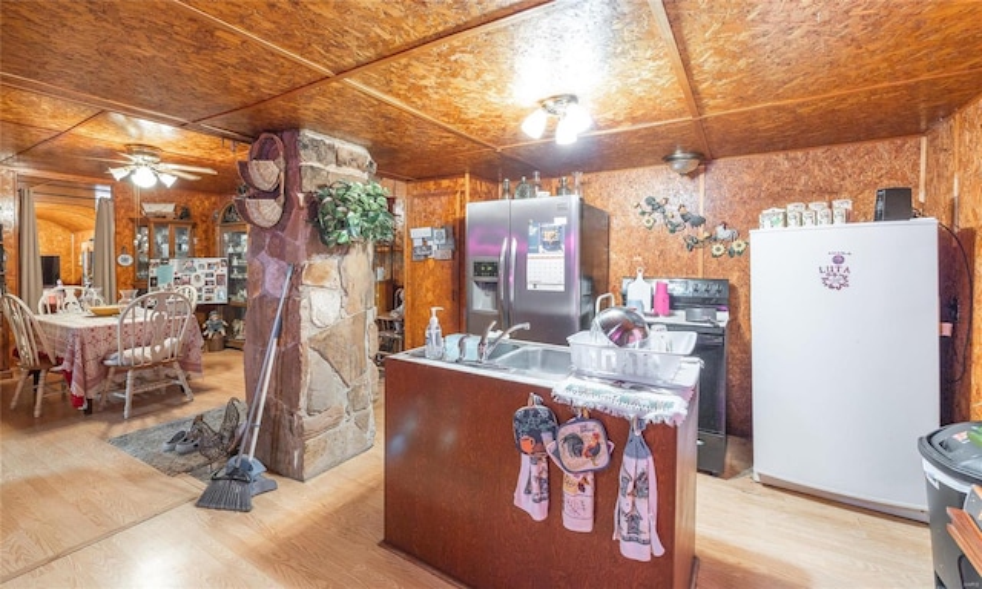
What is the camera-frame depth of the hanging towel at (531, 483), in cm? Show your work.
Opposite edges: (540, 455), (534, 521)
Real size parallel to the image plane ≈ 22.3 cm
Apparent size = √((540 - 534)² + (521 - 455)²) = 66 px
Focal length ≈ 450 px
Depth = focal length · real size / apparent size = 450 · 22.3 / 66 = 152.0 cm
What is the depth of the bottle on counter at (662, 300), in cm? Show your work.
Opposite edges: (661, 280), (661, 316)
Real size parallel to the image plane ≈ 25.9 cm
Apparent size = 316 - 280 = 36 px
Depth = focal length · real size / apparent size = 450 · 25.9 / 36 = 323.8 cm
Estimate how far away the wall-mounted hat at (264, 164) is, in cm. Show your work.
Opposite edges: (262, 133), (262, 196)
Real size parallel to the image plane ≈ 35.8 cm
Apparent size = 196 - 133 = 63 px
Depth = focal length · real size / apparent size = 450 · 35.8 / 63 = 255.7 cm
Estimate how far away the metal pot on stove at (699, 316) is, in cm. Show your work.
Opposite edges: (685, 315), (717, 315)
Real size parallel to the image plane ≈ 21.8 cm
Apparent size = 717 - 685 = 32 px
Depth = focal length · real size / apparent size = 450 · 21.8 / 32 = 306.6 cm
